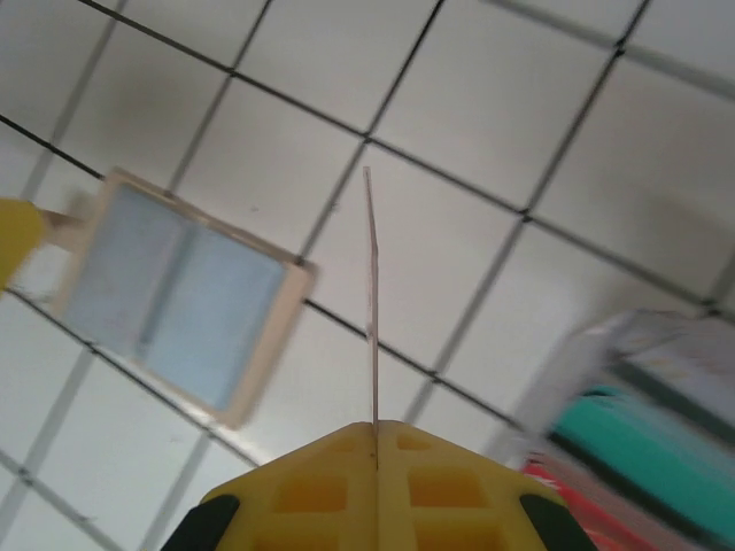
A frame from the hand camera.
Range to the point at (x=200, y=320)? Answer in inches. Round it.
11 in
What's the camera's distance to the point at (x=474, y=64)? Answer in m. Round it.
0.25 m
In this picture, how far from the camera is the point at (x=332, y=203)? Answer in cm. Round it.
26 cm
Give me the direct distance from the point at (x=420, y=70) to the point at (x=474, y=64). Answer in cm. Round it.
3 cm
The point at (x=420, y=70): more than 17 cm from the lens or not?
yes
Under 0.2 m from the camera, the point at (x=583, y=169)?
no
